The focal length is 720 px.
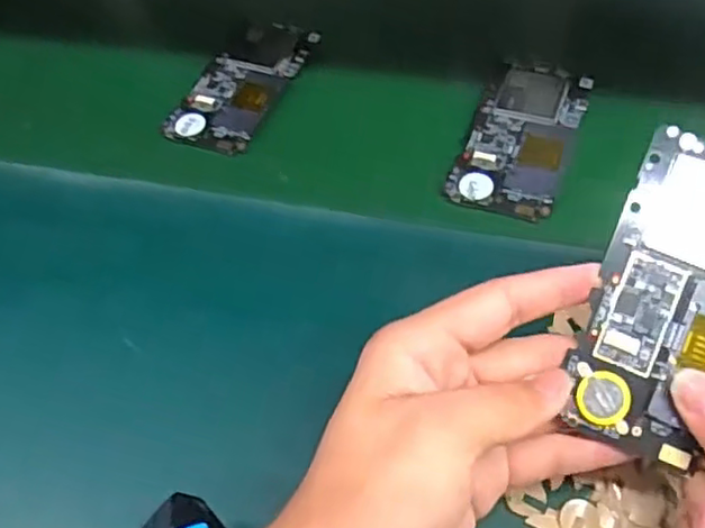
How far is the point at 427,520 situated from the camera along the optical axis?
0.731ft

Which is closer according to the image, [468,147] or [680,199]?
[680,199]

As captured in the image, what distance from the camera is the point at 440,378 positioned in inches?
10.20

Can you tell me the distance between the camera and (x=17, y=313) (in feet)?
1.356

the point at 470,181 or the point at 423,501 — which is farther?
the point at 470,181

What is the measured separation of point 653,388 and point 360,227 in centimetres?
18.7

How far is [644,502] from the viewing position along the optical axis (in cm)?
30.8

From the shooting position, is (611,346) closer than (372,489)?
No

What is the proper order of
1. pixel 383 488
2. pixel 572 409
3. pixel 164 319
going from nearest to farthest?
pixel 383 488, pixel 572 409, pixel 164 319

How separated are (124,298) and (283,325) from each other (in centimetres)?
9.1

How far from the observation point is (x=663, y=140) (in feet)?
0.937

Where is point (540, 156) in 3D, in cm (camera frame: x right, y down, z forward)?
(11.4, -6.5, 43.3)

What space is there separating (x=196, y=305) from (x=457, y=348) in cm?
17.7

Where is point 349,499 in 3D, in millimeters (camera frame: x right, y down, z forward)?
(-1, 73, 225)

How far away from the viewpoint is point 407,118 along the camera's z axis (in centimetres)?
46.6

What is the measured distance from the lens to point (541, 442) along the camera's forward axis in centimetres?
28.3

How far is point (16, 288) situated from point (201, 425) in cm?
14.1

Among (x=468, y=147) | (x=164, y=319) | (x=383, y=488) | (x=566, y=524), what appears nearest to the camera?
(x=383, y=488)

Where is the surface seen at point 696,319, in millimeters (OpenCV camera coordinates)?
(132, 21, 270)

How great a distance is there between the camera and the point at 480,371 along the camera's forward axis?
0.278 metres

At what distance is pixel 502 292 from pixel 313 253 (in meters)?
0.151

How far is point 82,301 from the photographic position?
412mm

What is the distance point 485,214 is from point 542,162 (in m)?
0.051
